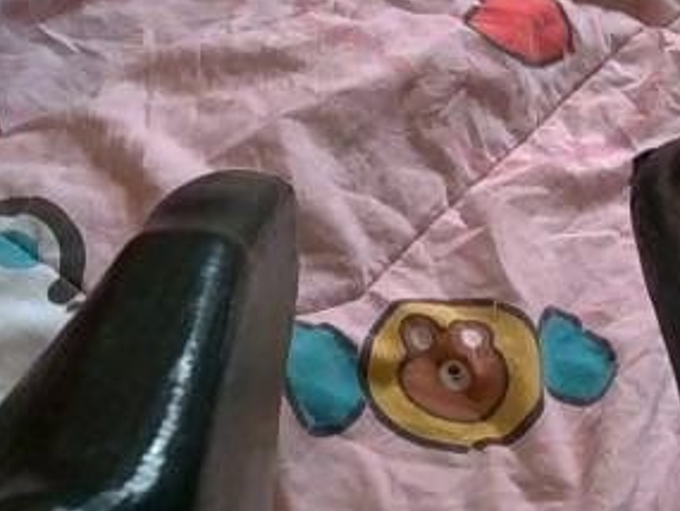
(1) Quick one: depth of the surface at 526,271? Report lengths in metres. Digits only.
Solution: 0.401
(2) Quick one: depth of the surface at 564,77? Report lengths in metres. Digits only.
Solution: 0.469
(3) Quick one: depth of the surface at 277,335? Report lengths in metres. Digits only.
Solution: 0.094
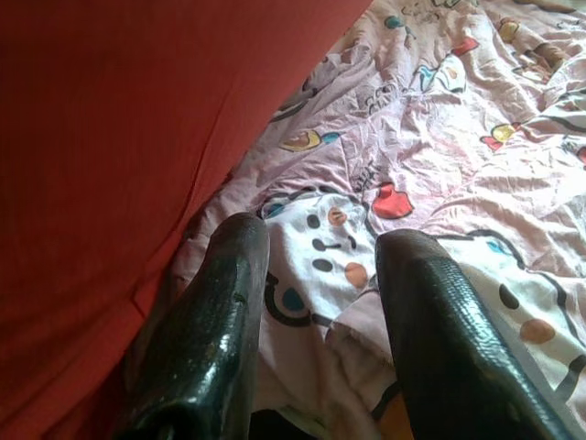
(4) Quick one: depth of the surface at 184,263? Report lengths in metres. Digits only.
Solution: 0.442
(5) Quick one: depth of the surface at 406,236? Report lengths in metres. Digits only.
Solution: 0.092
(6) Quick one: depth of the surface at 381,26? Report lengths in metres. Digits only.
Solution: 0.840
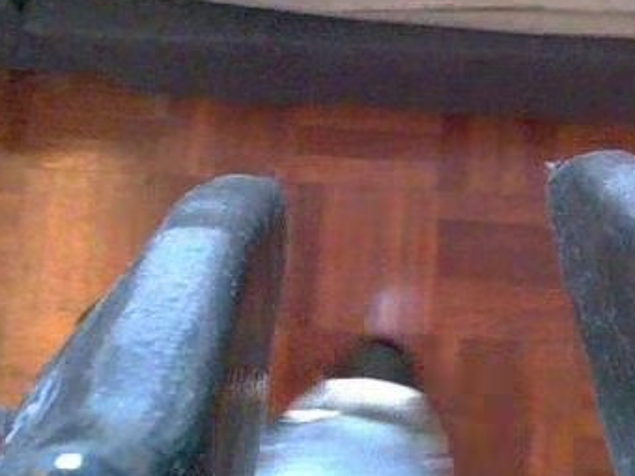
(7) Quick one: depth of the surface at 617,36? Report lengths in metres. Digits only.
Solution: 0.440
(8) Quick one: depth of the surface at 529,370? Report lengths in metres. Digits only.
Solution: 0.685
(9) Quick one: depth of the surface at 630,234? Report lengths in metres. Digits only.
Solution: 0.074
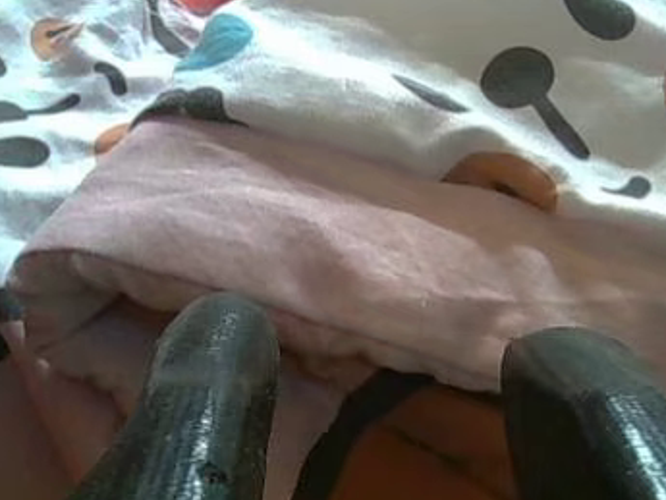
(10) Quick one: depth of the surface at 636,170? Report lengths in metres. Digits only.
Solution: 0.202
(11) Quick one: depth of the surface at 311,224? Report lengths in metres. Digits only.
Solution: 0.183
(12) Quick one: depth of the surface at 392,333? Report lengths in metres. Digits only.
Solution: 0.177
